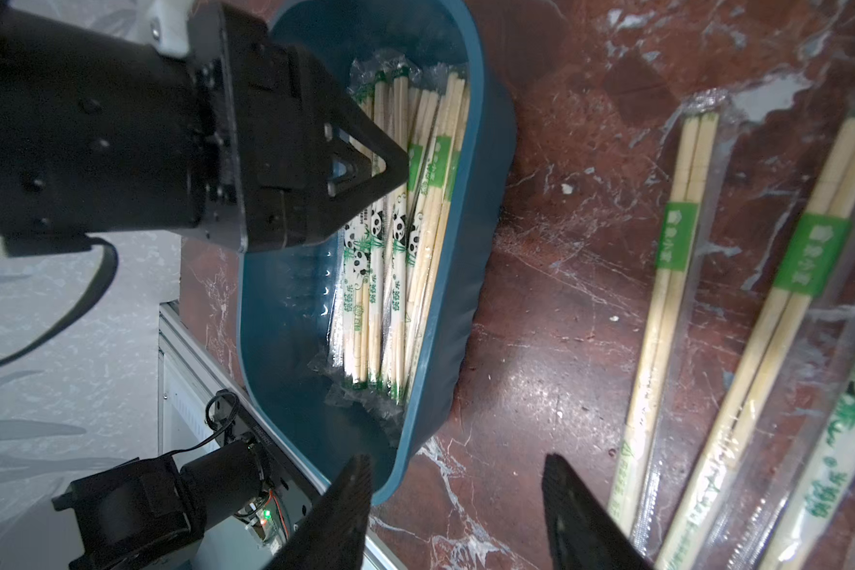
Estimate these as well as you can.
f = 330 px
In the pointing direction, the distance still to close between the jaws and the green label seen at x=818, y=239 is 1.9 inches.
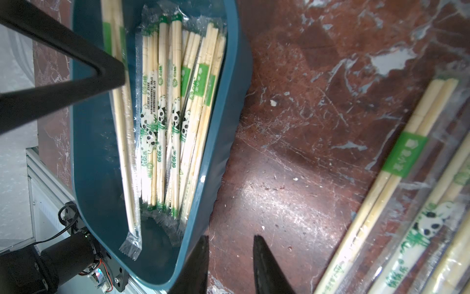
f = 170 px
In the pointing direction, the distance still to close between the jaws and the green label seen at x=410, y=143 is 1.3 inches.
